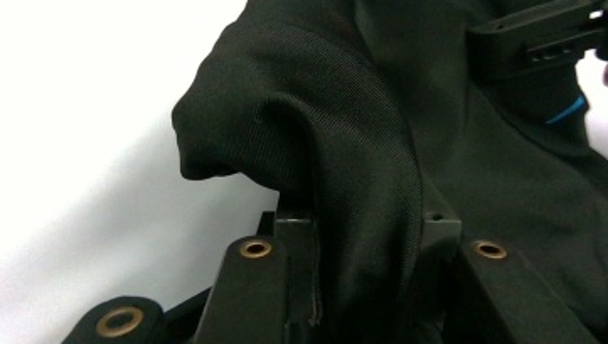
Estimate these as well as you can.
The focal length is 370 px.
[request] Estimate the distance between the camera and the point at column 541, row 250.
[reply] 16.8 cm
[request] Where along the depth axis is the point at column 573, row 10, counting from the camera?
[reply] 13.5 cm
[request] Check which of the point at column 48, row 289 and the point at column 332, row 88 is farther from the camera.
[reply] The point at column 48, row 289
